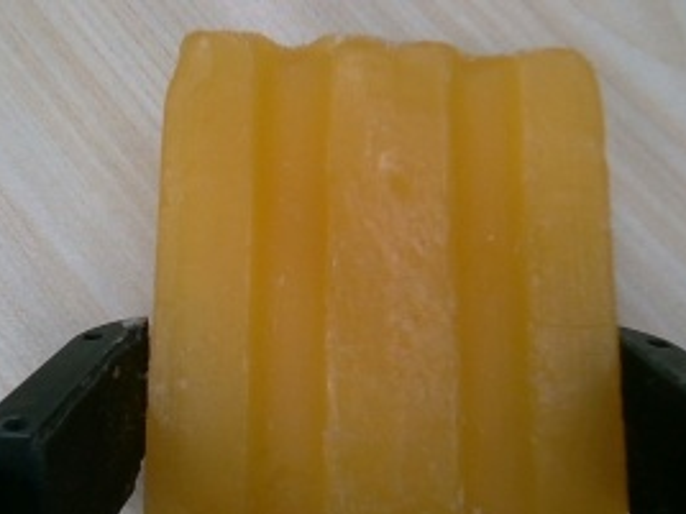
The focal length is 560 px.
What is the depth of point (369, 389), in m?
0.071
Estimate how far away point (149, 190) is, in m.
0.115
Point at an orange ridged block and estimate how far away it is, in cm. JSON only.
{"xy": [387, 464], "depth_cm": 7.0}
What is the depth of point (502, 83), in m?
0.094
